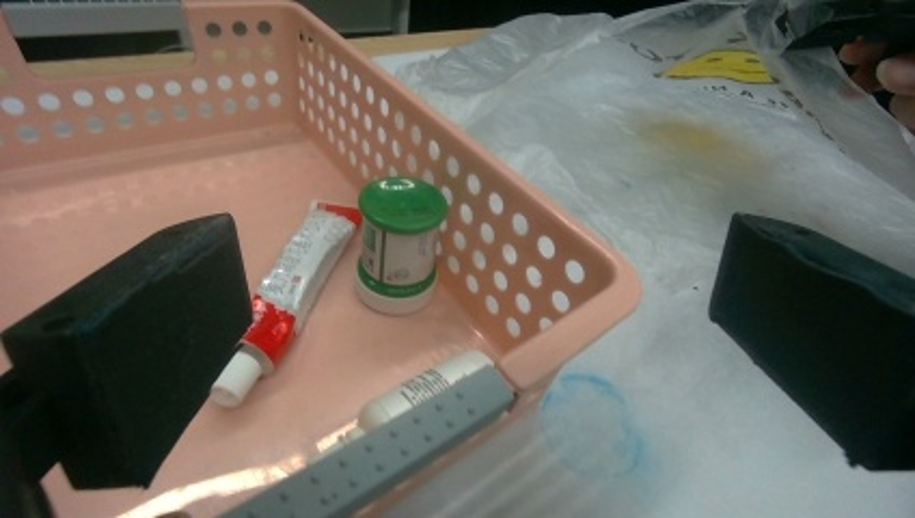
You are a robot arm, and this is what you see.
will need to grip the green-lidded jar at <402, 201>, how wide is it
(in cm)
3.3 cm wide.

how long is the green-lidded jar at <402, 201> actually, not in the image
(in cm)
Around 6.4 cm long.

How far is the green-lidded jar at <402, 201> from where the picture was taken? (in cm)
I'd estimate 20.8 cm.

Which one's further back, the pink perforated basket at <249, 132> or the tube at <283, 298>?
Farther: the pink perforated basket

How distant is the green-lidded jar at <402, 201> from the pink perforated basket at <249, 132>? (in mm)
That's roughly 177 mm.

